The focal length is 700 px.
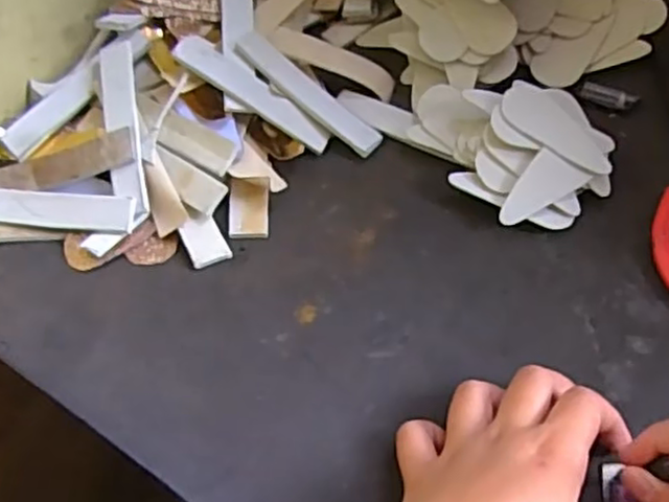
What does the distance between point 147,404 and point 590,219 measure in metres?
0.257

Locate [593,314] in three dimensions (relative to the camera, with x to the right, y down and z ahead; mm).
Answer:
(134, 33, 362)

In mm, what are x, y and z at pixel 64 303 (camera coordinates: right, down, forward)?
(-146, 29, 377)

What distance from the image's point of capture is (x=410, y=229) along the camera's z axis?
1.285 ft

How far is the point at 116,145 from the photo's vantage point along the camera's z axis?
40.0cm

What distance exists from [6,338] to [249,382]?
0.437 ft

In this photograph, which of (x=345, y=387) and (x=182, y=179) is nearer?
(x=345, y=387)

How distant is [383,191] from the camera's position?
0.410m

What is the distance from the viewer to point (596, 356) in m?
0.350

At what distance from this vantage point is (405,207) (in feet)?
1.316

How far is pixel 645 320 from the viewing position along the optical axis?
1.172 ft

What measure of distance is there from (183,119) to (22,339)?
15.4 cm

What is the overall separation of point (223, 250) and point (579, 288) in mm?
195

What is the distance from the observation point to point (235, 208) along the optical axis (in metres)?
0.406

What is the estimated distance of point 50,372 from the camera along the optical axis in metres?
0.349

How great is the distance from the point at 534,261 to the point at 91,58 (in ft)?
0.959

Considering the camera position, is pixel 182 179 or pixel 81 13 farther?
pixel 81 13

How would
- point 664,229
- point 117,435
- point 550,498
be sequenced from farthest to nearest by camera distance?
point 664,229, point 117,435, point 550,498

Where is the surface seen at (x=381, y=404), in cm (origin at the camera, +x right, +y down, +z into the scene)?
(2.3, 7.5, 34.2)

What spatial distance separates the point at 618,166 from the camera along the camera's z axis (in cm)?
40.5

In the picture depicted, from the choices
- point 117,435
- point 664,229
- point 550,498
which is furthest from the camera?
point 664,229

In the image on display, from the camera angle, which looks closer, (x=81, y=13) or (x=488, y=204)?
(x=488, y=204)

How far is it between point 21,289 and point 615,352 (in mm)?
318
